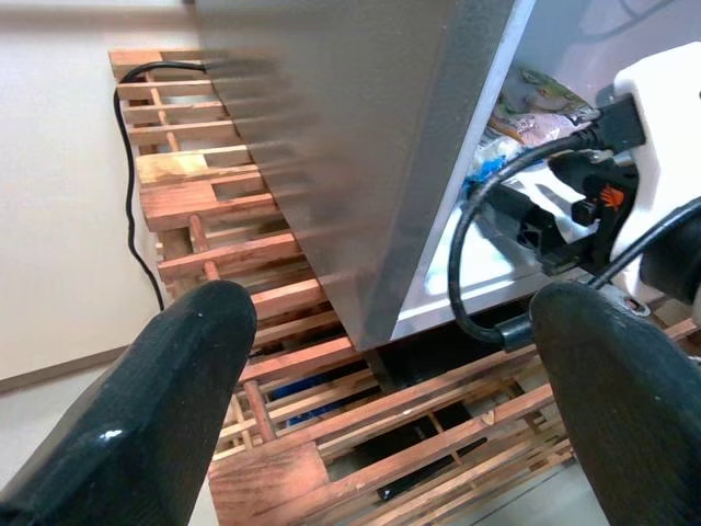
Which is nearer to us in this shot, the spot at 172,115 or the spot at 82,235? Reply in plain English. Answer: The spot at 172,115 is closest.
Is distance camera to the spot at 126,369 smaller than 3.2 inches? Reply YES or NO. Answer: YES.
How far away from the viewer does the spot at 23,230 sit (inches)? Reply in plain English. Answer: The depth is 22 inches.
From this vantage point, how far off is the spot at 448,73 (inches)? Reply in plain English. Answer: Close to 5 inches.
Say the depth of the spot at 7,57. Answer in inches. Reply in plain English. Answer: Depth: 17 inches.
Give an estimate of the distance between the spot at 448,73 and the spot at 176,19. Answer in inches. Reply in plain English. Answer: About 17 inches apart.
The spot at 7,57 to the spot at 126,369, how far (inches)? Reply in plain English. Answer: Approximately 20 inches.
